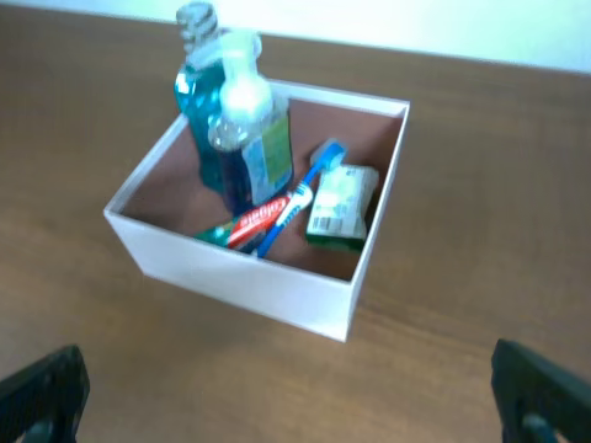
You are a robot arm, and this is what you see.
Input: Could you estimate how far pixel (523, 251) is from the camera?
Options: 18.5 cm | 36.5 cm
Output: 36.5 cm
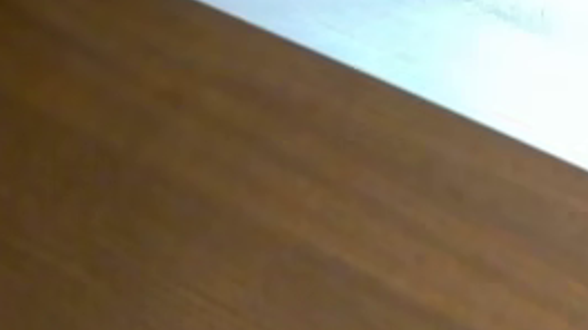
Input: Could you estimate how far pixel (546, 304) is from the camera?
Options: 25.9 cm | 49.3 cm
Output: 49.3 cm
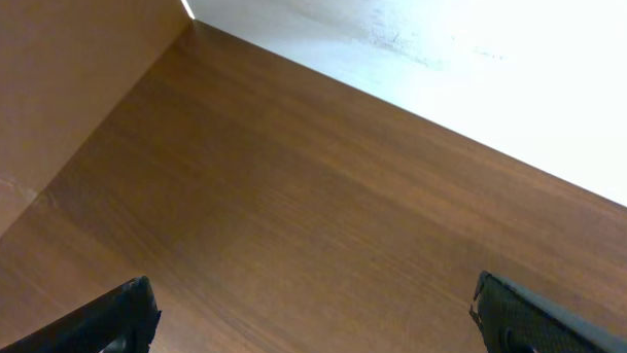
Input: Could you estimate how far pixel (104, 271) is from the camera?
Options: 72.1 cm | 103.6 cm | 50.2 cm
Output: 50.2 cm
